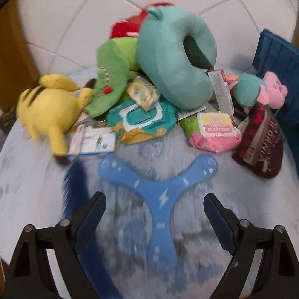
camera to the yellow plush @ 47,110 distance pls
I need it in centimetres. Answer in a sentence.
The distance between the lens and the yellow plush @ 47,110 is 27.2 centimetres.
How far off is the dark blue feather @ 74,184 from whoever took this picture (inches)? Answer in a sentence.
The distance from the camera to the dark blue feather @ 74,184 is 10.5 inches.
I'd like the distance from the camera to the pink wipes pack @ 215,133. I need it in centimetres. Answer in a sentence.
From the lens, the pink wipes pack @ 215,133 is about 29.5 centimetres away.
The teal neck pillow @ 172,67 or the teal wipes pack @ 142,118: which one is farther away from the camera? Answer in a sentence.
Of the teal neck pillow @ 172,67 and the teal wipes pack @ 142,118, the more distant from the viewpoint is the teal wipes pack.
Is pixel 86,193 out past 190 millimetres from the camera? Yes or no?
yes
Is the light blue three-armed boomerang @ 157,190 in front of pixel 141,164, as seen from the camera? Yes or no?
yes
